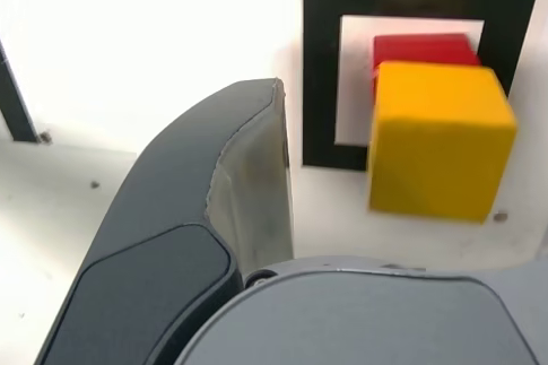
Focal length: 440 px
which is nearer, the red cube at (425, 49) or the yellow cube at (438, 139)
yellow cube
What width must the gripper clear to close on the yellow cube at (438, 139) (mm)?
42
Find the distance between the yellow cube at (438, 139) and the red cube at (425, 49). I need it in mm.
64
